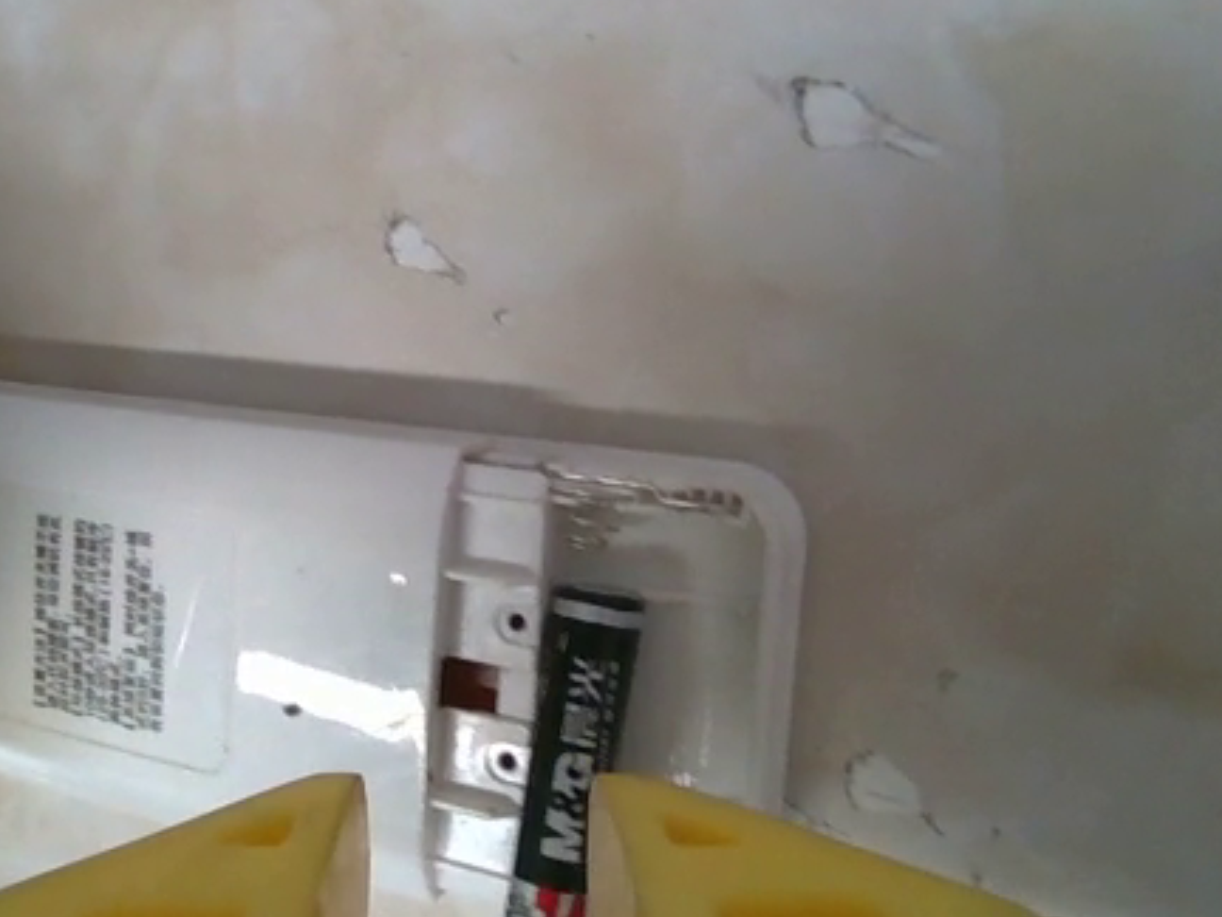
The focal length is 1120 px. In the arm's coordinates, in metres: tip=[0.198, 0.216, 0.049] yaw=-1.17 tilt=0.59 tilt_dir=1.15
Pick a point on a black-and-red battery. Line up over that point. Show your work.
Black-and-red battery: at (564, 765)
Going straight down, the gripper lands at: (581, 736)
Gap right in the image ≈ -0.002 m
Gap up in the image ≈ -0.004 m
Image right, in the arm's axes = (cos(yaw), sin(yaw)) = (cos(-1.17), sin(-1.17)) = (0.390, -0.921)
Image up, in the arm's axes = (-sin(yaw), cos(yaw)) = (0.921, 0.390)
Move = gap right · image right + gap up · image up = -0.002 · (0.390, -0.921) + (-0.004) · (0.921, 0.390) = (-0.004, 0.000) m
Goal = tip + move = (0.198, 0.216) + (-0.004, 0.000) = (0.194, 0.216) m
Length of the move = √((-0.004)² + 0.000²) = 0.004 m
Lined up to begin with (within 0.02 m)? 0.004 < 0.02, so yes
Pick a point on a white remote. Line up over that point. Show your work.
White remote: at (134, 539)
Going straight down, the gripper lands at: (581, 736)
Gap right in the image ≈ -0.057 m
Gap up in the image ≈ 0.017 m
Image right, in the arm's axes = (cos(yaw), sin(yaw)) = (cos(-1.17), sin(-1.17)) = (0.390, -0.921)
Image up, in the arm's axes = (-sin(yaw), cos(yaw)) = (0.921, 0.390)
Move = gap right · image right + gap up · image up = -0.057 · (0.390, -0.921) + 0.017 · (0.921, 0.390) = (-0.007, 0.059) m
Goal = tip + move = (0.198, 0.216) + (-0.007, 0.059) = (0.191, 0.275) m
Length of the move = √((-0.007)² + 0.059²) = 0.059 m
Lined up to begin with (within 0.02 m)? 0.059 ≥ 0.02, so no
